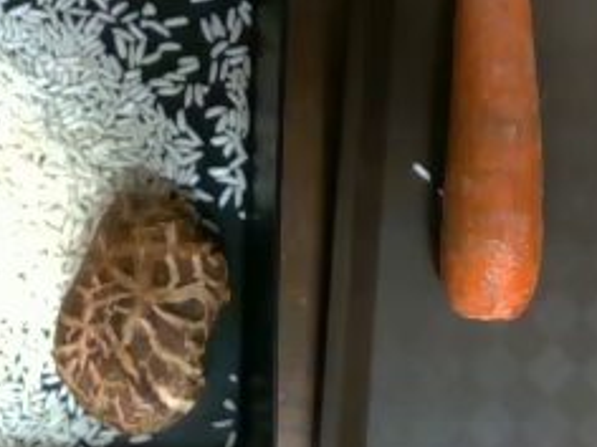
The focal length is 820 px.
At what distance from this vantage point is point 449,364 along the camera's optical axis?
242 mm

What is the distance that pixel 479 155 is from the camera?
224 millimetres

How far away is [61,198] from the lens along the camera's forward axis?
241 millimetres

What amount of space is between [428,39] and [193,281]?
0.334 ft

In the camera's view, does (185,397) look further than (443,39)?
No

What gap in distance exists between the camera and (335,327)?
0.781 feet

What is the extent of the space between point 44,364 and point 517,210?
0.454ft

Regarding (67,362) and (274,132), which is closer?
(67,362)

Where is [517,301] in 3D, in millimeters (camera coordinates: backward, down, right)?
(-222, 22, 61)

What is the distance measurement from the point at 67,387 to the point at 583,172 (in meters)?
0.165

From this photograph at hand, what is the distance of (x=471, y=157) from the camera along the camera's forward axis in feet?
0.739

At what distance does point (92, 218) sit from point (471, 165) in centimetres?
10.7

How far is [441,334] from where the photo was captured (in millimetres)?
243

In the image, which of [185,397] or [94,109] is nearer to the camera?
[185,397]

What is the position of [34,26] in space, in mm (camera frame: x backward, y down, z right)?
(-246, -54, -73)

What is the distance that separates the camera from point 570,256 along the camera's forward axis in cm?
24.6

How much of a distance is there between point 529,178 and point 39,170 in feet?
0.448

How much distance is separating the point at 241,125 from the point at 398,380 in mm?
88

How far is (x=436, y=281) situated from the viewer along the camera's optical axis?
0.800 ft

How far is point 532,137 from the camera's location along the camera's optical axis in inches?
8.87

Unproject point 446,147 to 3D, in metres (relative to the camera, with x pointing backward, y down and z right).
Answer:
(-0.248, -0.023, 0.045)
